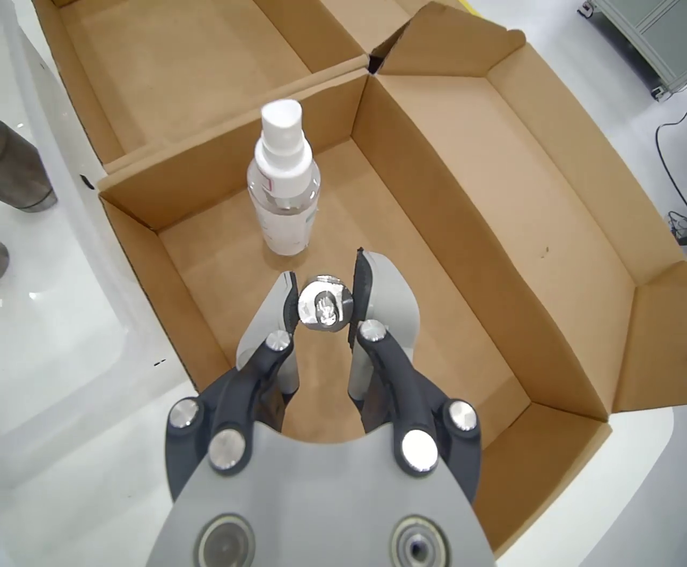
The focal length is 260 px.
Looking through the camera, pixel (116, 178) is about 154 millimetres away.
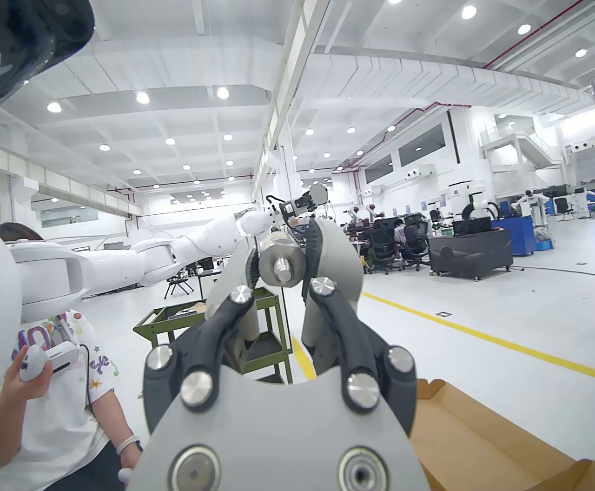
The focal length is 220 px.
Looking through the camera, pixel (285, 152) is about 5112 millimetres away.
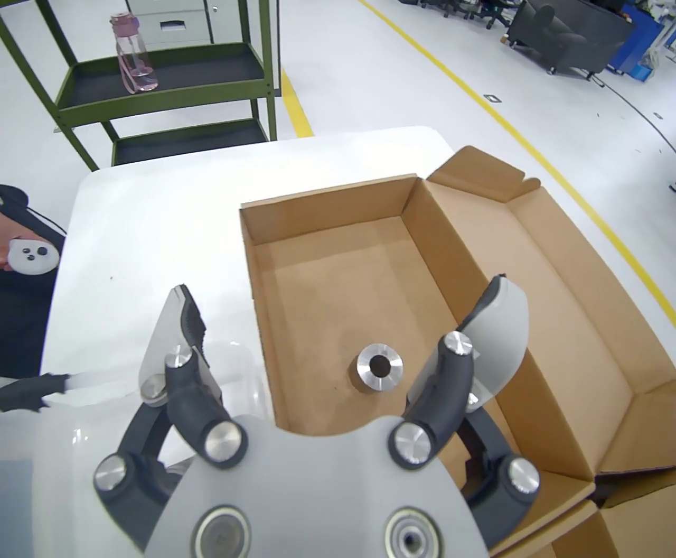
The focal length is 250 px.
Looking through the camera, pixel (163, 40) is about 1217 millimetres away.
